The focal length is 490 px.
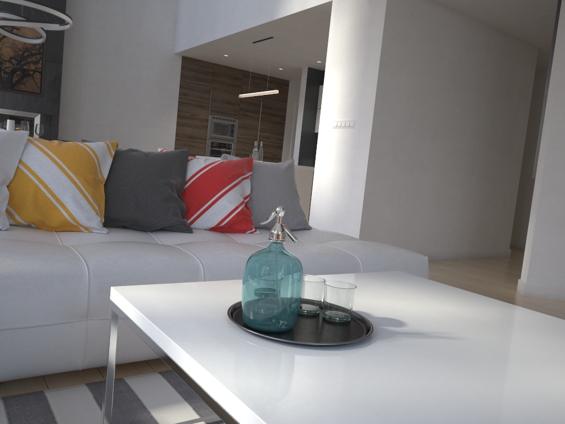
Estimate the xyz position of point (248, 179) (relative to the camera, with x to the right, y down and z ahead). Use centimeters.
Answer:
(-19, -18, 273)

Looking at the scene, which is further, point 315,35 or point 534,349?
point 315,35

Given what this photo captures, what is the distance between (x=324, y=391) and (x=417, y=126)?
168 inches

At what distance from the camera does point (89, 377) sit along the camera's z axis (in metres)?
1.70

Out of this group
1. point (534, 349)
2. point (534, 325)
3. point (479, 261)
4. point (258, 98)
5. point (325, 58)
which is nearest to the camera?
point (534, 349)

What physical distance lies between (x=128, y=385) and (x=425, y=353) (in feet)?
3.55

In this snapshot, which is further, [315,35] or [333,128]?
[315,35]

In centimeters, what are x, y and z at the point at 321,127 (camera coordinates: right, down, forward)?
(39, -86, 495)

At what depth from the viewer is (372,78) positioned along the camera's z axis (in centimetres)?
438

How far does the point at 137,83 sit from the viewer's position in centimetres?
787

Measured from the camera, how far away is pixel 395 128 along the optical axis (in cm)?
455

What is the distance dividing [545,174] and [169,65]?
247 inches

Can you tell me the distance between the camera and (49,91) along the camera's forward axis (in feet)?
22.6

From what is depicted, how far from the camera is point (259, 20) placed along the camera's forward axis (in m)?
5.99

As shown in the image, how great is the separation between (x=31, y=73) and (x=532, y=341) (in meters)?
7.21

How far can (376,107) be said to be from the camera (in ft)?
14.3

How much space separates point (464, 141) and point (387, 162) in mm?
1162

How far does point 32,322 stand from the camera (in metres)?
1.49

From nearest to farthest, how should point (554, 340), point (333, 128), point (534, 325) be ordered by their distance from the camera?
point (554, 340) < point (534, 325) < point (333, 128)

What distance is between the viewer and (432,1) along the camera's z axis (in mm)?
4610

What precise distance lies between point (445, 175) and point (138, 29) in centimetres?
544

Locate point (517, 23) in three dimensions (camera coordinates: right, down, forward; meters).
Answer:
(2.40, -1.92, 4.99)
